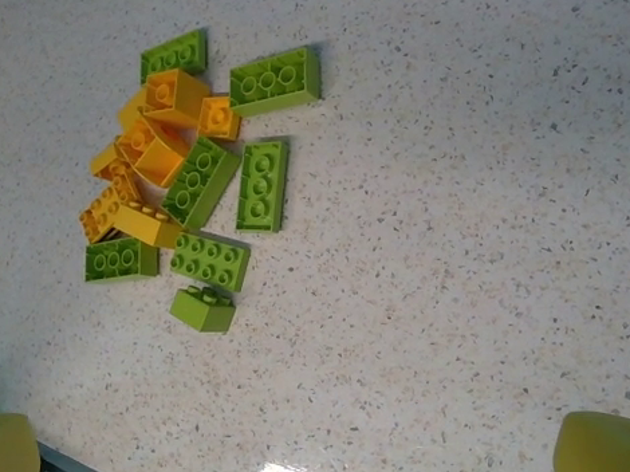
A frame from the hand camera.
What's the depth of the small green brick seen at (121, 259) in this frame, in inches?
16.6 inches
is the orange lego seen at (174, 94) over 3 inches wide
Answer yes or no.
No
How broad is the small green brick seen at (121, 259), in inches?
1.3 inches
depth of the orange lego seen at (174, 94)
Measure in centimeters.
38.4 centimeters
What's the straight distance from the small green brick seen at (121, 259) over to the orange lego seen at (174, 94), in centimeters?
13.7 centimeters
